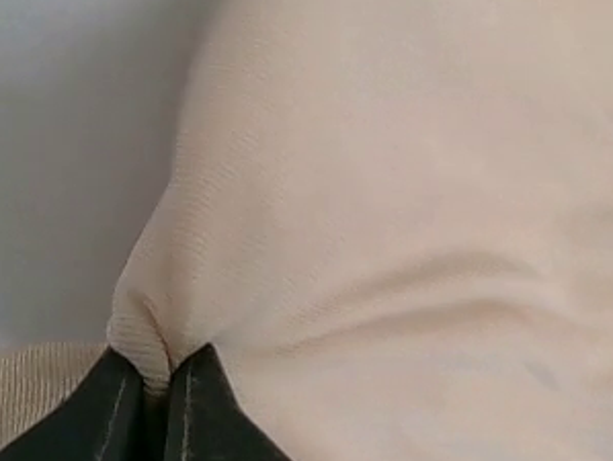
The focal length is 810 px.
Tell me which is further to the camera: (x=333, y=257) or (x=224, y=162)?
(x=333, y=257)

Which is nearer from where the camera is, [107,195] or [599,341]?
[107,195]

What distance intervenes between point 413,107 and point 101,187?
8.5cm

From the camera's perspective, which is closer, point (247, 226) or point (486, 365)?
point (247, 226)

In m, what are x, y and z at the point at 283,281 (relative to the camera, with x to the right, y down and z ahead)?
(-0.007, 0.014, 0.221)

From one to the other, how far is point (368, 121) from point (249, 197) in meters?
0.041

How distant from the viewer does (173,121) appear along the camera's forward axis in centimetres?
20.8

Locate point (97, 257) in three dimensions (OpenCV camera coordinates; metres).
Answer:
(-0.060, 0.008, 0.225)

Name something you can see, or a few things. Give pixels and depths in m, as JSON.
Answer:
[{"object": "trousers", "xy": [495, 181], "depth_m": 0.240}]

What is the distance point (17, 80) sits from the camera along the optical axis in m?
0.193

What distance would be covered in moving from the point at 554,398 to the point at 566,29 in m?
0.134

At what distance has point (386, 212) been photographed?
22.9cm

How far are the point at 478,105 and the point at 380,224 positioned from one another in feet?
0.134

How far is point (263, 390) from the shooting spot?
0.816 ft

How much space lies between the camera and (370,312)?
0.802 feet

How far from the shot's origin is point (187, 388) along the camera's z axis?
4.46 inches

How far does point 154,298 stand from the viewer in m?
0.147

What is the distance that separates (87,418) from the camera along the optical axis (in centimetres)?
9.9
